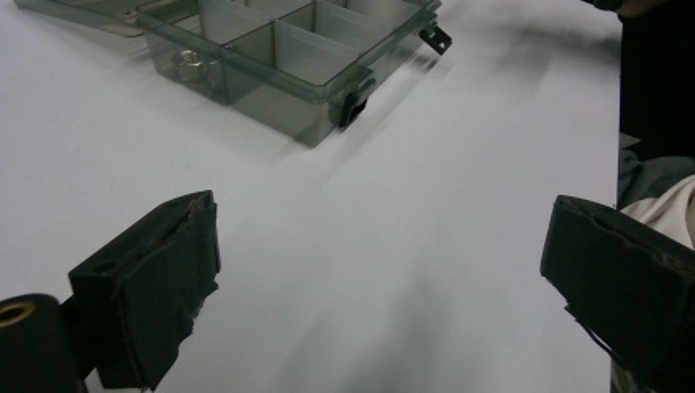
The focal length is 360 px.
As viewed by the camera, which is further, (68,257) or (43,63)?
(43,63)

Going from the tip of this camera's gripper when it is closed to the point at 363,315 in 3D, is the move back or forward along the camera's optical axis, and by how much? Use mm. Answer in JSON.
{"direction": "forward", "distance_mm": 34}

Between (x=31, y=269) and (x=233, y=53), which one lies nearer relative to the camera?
(x=31, y=269)

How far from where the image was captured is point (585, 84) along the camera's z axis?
1.048 feet

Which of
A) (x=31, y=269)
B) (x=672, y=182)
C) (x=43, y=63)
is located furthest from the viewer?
(x=672, y=182)

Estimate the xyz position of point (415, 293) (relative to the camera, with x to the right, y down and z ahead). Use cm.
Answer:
(3.0, 4.3, 15.8)

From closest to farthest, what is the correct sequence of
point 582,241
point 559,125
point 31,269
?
point 582,241 → point 31,269 → point 559,125

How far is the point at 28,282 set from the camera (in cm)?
13.6

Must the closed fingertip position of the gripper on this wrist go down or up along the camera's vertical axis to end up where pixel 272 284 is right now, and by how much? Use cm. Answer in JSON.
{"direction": "down", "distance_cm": 3.0}

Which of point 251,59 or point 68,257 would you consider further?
point 251,59

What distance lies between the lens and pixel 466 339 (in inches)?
5.81

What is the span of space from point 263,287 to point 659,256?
0.422 feet

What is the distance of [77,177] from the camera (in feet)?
0.563

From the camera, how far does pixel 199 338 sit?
0.132 meters

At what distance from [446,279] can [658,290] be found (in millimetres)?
106

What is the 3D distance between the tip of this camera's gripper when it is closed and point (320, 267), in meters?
0.056

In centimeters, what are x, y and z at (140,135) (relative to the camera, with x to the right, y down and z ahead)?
(-11.5, -3.4, 19.6)

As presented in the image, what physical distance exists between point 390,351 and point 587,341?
0.296ft

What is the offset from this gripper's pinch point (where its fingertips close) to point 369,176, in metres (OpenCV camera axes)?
(0.003, -0.019, 0.088)

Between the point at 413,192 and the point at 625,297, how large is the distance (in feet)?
0.438

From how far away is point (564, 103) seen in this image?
0.290 metres

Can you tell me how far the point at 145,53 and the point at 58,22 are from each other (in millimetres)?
74

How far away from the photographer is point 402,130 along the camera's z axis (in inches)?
9.20

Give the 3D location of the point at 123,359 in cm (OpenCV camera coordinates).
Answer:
(-3.8, 2.8, 6.0)

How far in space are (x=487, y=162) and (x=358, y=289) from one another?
0.411ft

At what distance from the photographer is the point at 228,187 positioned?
0.181m

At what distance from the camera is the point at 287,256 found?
16.1cm
